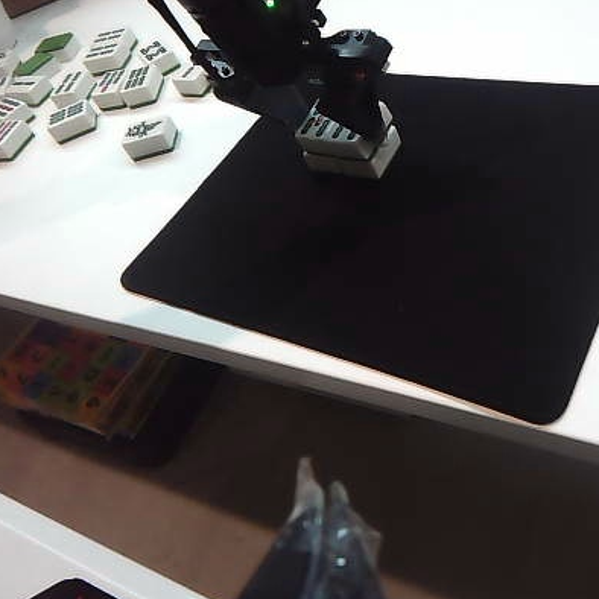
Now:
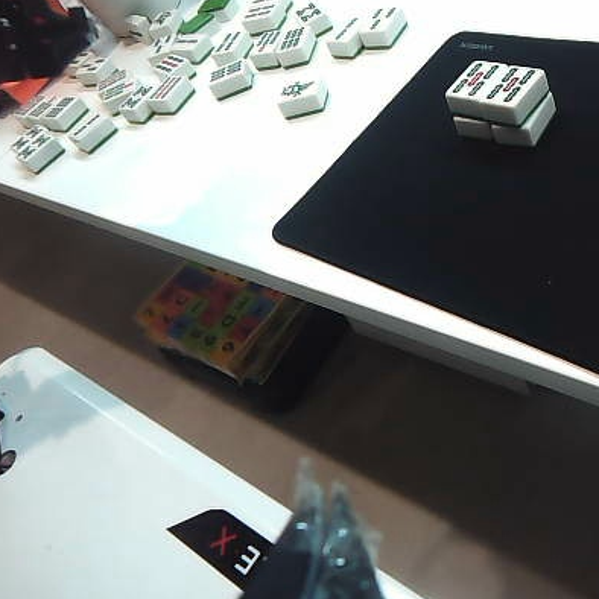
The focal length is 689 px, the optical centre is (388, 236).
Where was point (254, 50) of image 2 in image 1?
[97, 91]
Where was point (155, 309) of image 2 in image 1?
[9, 369]
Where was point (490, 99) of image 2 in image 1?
[335, 138]
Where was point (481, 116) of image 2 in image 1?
[327, 153]
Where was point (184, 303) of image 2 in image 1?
[41, 359]
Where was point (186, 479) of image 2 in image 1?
[37, 552]
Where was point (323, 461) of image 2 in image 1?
[203, 511]
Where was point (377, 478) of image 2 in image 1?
[262, 520]
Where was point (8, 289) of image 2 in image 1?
out of view
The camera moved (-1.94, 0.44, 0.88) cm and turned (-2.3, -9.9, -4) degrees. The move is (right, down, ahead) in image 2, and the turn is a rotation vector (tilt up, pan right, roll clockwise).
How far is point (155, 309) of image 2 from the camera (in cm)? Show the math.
In image 1: (9, 369)
Lens distortion: small
Corrected for the turn = (9, 369) rotated by (2.3, 9.9, 4) degrees = (147, 311)
Parallax in x = 147 - 155 = -8 px, too small to triangulate
Depth by eye ≈ 144.9 cm
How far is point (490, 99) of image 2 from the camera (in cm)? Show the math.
In image 1: (335, 138)
Lens distortion: small
Corrected for the turn = (335, 138) rotated by (2.3, 9.9, 4) degrees = (462, 110)
Parallax in x = 462 - 490 = -28 px
Pixels from centre = 462 - 388 = 74 px
Depth = (focal length × move right - pixels from centre × move ahead) / parallax = (689 × (-1.94) - 74 × 0.88) / (-28) = (-1336.66 - 65.12) / (-28) = -1401.78 / (-28) = 50.1 cm
